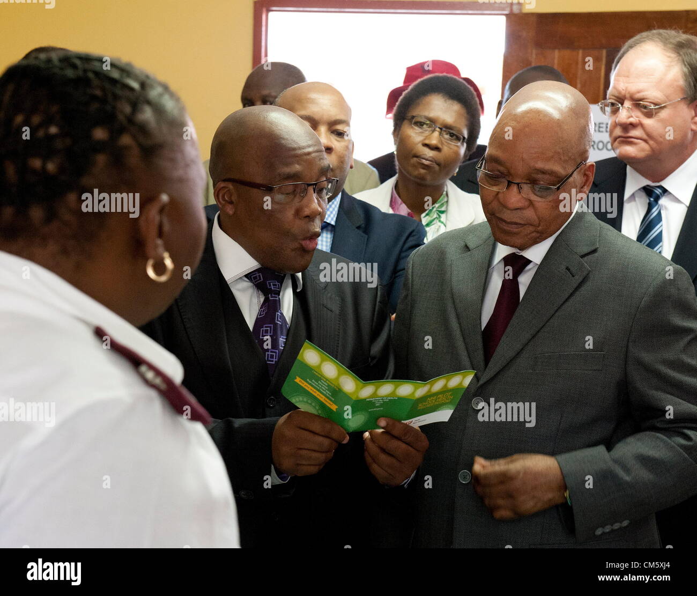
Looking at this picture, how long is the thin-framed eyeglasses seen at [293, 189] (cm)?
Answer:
Looks like 18.6 cm.
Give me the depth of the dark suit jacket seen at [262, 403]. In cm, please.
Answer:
Somewhere near 190.1 cm.
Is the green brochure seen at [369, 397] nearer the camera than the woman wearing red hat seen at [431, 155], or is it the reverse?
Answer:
Should be the green brochure.
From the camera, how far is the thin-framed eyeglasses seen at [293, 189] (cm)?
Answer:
I'd estimate 194.8 cm.
